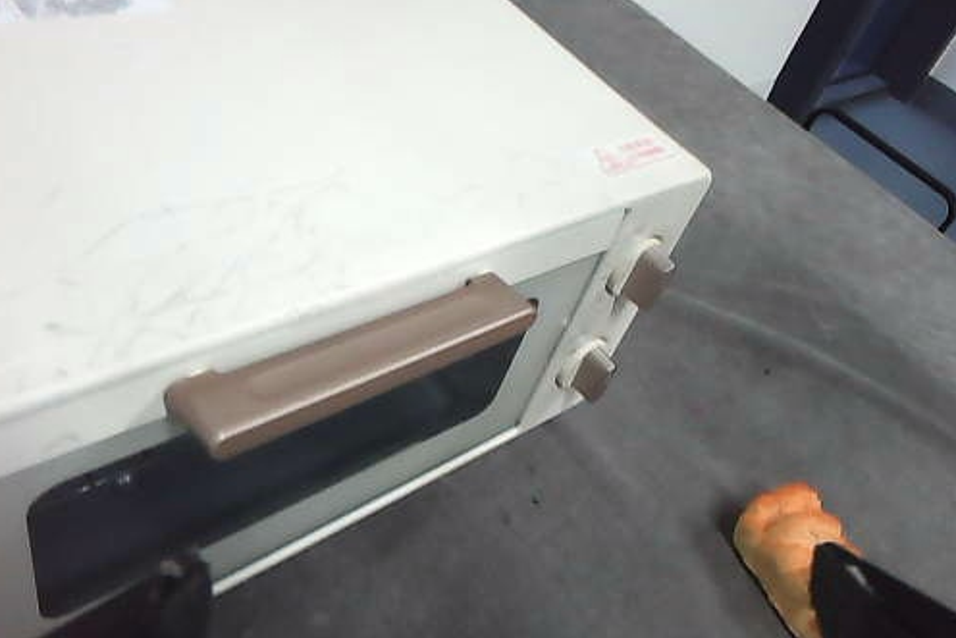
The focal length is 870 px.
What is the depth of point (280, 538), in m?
0.404
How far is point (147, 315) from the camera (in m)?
0.257
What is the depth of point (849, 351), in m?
0.725
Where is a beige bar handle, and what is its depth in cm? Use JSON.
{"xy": [351, 365], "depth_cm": 28.5}
